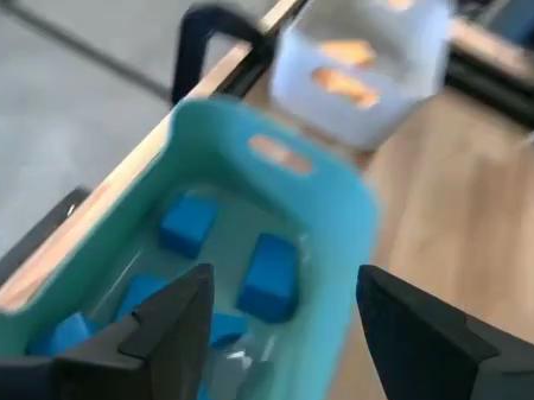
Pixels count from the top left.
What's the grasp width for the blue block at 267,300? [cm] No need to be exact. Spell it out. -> Four centimetres
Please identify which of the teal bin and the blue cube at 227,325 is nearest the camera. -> The blue cube
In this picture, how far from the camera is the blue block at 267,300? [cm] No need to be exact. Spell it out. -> Twenty-five centimetres
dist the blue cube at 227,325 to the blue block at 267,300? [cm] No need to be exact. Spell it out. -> Three centimetres
